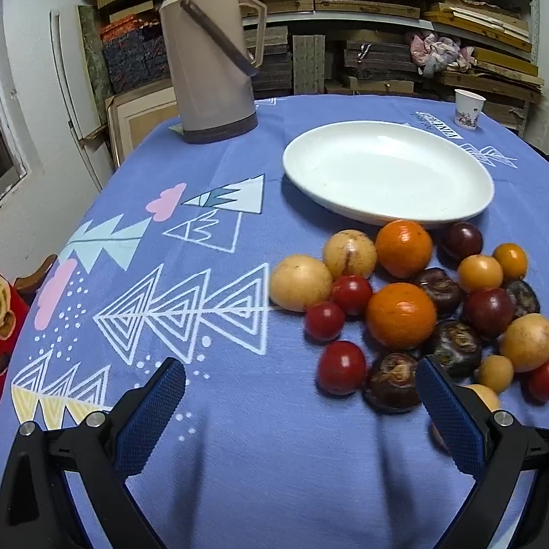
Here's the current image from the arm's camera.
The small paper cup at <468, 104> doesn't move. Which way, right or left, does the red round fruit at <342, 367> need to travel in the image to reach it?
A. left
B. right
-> B
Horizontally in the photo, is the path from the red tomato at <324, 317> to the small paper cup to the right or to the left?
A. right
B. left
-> A
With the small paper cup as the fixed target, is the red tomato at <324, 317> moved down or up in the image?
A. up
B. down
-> A
